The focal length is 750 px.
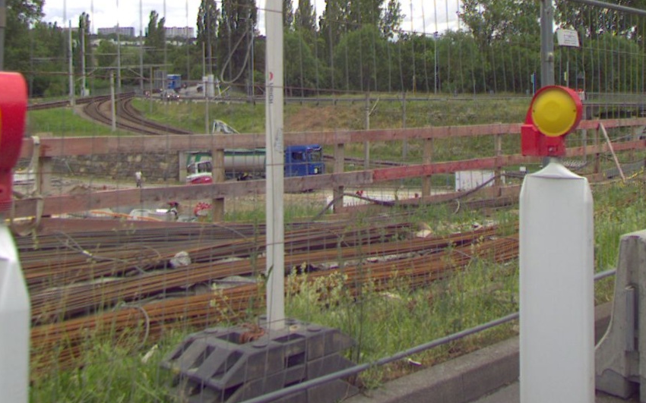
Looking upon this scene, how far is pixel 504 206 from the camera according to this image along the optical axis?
34.5 feet

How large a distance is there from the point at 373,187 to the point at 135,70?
701 cm

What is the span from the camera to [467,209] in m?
9.18

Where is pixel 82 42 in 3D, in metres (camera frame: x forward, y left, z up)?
(2.28, 0.75, 0.47)

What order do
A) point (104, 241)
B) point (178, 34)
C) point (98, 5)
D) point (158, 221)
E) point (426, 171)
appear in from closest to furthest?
point (98, 5)
point (178, 34)
point (104, 241)
point (158, 221)
point (426, 171)

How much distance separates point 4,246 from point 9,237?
1.49 feet

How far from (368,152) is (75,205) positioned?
3944 millimetres

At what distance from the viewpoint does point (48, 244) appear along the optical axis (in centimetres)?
3677

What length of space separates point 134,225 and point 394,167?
33.5m

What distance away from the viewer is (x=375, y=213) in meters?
8.67

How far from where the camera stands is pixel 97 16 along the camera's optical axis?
240 centimetres

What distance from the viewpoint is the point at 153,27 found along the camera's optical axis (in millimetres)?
2465

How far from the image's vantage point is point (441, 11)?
3.82 m

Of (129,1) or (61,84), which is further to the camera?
(129,1)

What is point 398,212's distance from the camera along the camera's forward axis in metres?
8.88

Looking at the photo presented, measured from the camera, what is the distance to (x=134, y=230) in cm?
4054

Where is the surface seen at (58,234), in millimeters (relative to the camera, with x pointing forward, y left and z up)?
(36785, 12929, -1544)

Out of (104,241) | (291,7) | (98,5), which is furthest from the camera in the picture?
(104,241)

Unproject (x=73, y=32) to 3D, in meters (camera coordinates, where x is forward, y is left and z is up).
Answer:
(2.31, 0.79, 0.51)

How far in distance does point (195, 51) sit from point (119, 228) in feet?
131

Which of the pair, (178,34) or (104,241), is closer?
(178,34)

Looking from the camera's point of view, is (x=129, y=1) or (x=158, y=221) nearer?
(x=129, y=1)

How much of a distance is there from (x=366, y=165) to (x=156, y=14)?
283 inches
